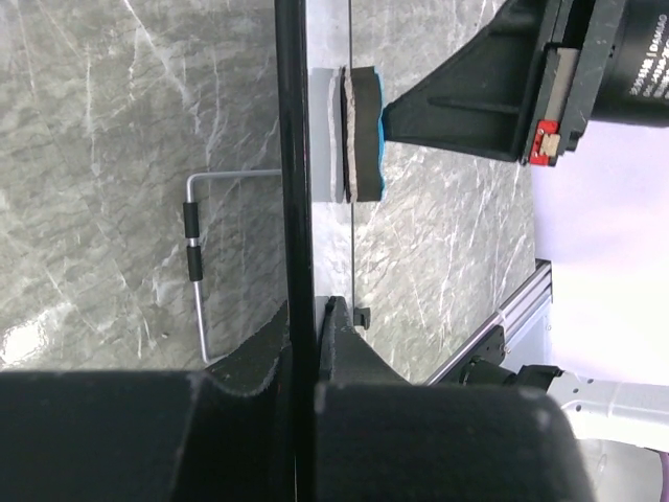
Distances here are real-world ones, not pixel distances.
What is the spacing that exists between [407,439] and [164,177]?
0.295m

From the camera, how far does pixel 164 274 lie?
0.300m

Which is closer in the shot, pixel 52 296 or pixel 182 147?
pixel 52 296

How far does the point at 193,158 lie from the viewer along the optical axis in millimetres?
299

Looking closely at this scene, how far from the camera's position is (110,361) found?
0.285 meters

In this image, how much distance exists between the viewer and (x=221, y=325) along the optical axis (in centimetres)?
33.7

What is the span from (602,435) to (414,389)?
51.8 cm

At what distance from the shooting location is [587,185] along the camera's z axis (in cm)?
64.4

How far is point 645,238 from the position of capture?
620 mm

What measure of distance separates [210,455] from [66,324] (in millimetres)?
276

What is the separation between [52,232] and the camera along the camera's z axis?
251mm

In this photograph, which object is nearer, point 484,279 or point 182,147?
point 182,147

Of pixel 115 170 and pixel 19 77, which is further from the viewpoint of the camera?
pixel 115 170

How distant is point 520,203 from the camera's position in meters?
0.640

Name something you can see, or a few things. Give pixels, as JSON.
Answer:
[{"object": "wire stand", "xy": [193, 241]}]

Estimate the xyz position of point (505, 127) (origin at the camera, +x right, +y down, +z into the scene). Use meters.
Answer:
(0.086, -0.063, 0.203)

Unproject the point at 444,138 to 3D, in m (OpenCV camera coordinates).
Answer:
(0.060, -0.062, 0.218)

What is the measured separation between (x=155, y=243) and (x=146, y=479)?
28.8 cm
